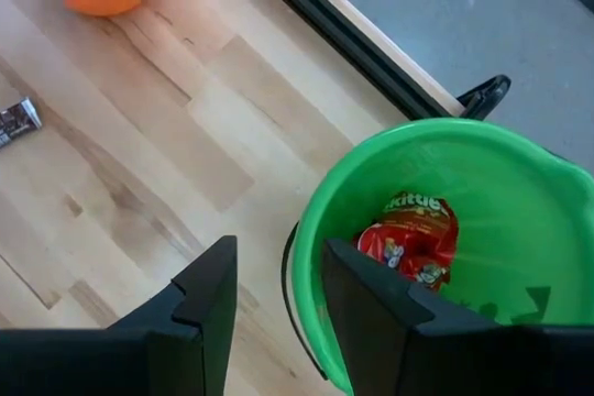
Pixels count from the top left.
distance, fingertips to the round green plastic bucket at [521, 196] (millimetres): 187
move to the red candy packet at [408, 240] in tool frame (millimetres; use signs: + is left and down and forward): (-100, 66, 135)
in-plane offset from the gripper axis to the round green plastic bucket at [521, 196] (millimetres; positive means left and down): (-152, 21)
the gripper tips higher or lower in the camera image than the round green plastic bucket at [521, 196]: lower
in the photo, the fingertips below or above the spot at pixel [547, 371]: above
